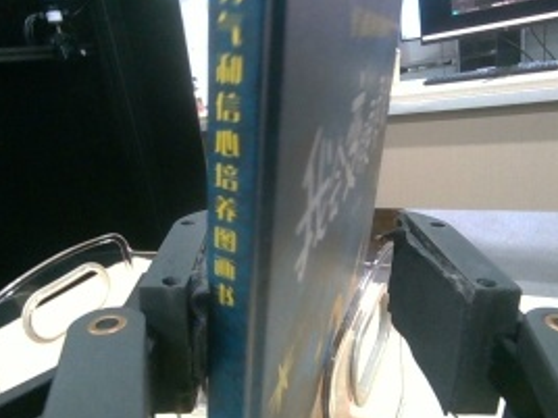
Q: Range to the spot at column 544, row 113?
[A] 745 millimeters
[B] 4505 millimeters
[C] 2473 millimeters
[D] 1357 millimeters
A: [D]
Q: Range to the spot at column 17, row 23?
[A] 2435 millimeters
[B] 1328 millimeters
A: [B]
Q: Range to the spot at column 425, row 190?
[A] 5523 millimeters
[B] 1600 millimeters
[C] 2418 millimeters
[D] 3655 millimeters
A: [B]
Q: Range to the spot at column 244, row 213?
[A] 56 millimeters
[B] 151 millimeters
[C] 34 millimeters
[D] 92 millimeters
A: [A]
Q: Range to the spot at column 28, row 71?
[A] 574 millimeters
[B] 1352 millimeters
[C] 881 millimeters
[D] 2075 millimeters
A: [B]
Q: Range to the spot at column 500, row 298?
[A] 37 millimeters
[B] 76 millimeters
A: [B]
